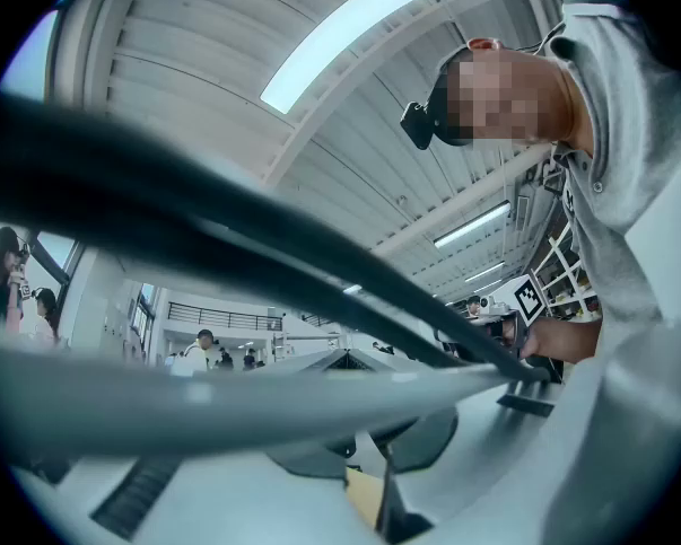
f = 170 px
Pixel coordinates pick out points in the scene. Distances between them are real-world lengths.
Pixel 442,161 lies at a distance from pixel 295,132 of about 5.0 feet.
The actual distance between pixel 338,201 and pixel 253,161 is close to 3.2 feet.
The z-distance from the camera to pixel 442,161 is 4.8 feet.
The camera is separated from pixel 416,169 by 5.1 feet.
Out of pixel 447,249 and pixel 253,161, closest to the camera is pixel 253,161.
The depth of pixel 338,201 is 6.1 feet.
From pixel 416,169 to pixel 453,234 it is 3.5 feet.
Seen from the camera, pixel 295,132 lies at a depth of 3.4 feet.
